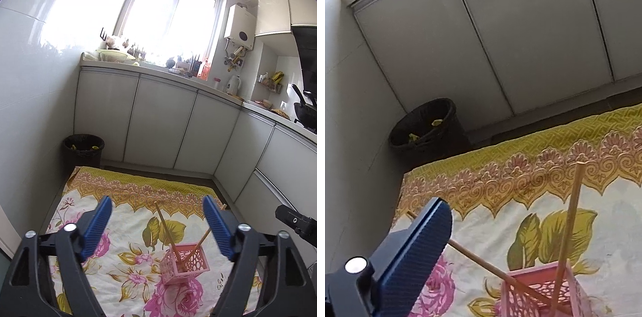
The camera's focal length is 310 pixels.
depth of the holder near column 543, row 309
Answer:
Approximately 32 cm
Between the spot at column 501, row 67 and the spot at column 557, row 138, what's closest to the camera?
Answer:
The spot at column 557, row 138
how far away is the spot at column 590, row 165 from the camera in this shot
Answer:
Approximately 50 cm
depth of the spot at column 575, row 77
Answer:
Approximately 105 cm
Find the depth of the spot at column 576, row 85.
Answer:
Approximately 107 cm
